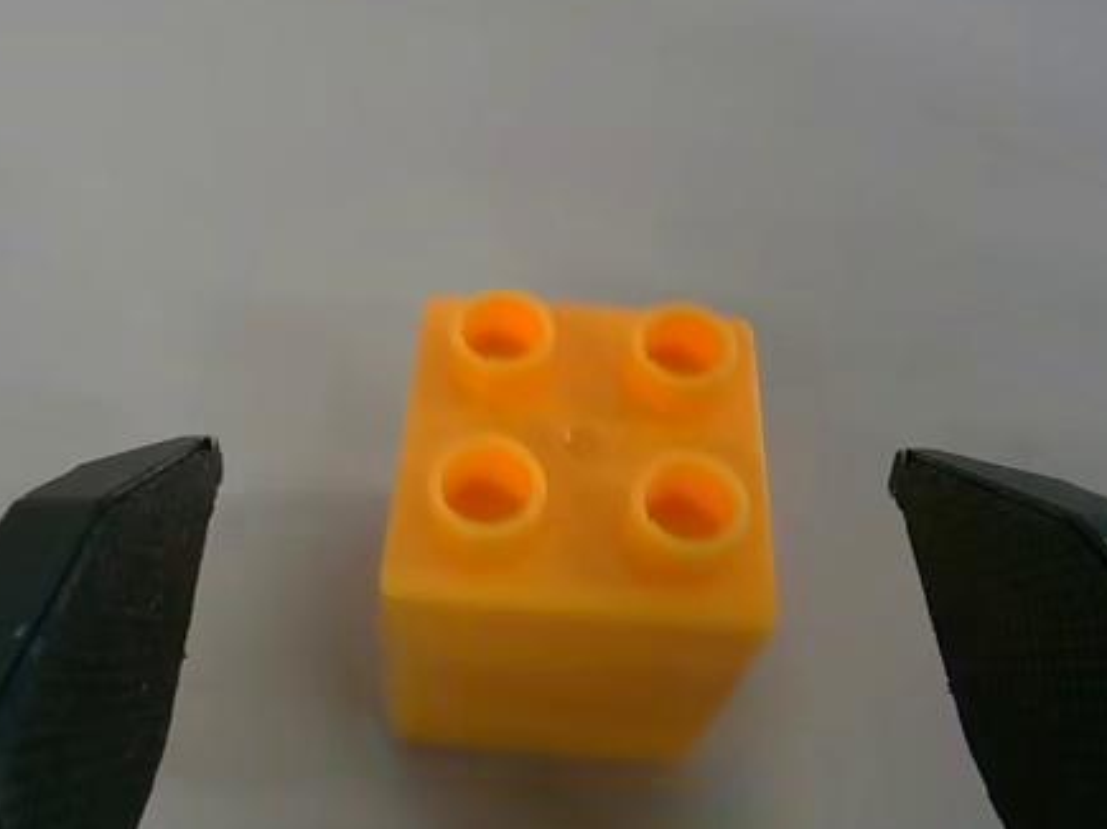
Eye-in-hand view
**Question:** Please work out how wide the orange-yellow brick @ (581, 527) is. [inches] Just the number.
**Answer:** 1.3

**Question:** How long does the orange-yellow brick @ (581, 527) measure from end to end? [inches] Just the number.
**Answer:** 1.8

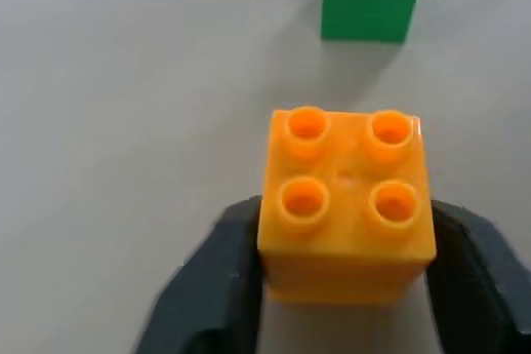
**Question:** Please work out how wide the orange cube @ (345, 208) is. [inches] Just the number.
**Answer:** 1.3

